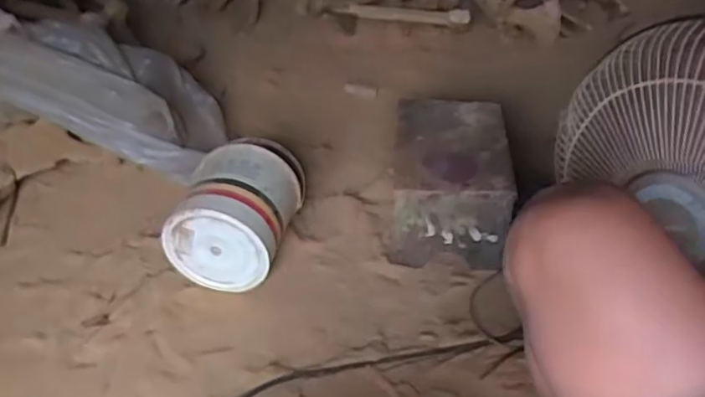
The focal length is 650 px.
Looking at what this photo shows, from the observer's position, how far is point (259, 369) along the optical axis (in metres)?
0.917

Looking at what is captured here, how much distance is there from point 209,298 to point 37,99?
1.639 feet

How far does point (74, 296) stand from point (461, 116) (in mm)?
732

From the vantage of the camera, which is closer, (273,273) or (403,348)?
(403,348)

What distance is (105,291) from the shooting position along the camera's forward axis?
103.6 cm

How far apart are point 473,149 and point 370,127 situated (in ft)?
1.137

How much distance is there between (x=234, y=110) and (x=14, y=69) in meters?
0.474

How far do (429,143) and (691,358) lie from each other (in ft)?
2.532

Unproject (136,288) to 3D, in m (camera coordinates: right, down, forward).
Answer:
(-0.346, 0.144, 1.036)

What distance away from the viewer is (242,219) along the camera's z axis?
0.972m

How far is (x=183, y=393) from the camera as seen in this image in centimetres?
89.1

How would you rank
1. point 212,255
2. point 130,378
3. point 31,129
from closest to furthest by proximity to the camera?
point 130,378 < point 212,255 < point 31,129

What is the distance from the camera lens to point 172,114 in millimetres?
1236

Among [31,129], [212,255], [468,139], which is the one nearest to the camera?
[212,255]

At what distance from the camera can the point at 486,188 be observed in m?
1.020

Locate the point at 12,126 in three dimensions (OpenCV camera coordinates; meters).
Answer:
(-0.648, -0.138, 1.231)

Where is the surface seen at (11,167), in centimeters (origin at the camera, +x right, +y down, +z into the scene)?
(-66.3, -5.9, 125.5)

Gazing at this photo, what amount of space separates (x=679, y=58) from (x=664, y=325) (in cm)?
28.6

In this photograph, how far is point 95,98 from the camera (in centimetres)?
117.2

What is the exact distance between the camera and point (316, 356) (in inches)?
37.87

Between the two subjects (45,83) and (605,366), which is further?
(45,83)

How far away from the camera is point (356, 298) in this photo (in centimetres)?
105.7

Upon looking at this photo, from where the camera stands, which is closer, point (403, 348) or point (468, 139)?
point (403, 348)
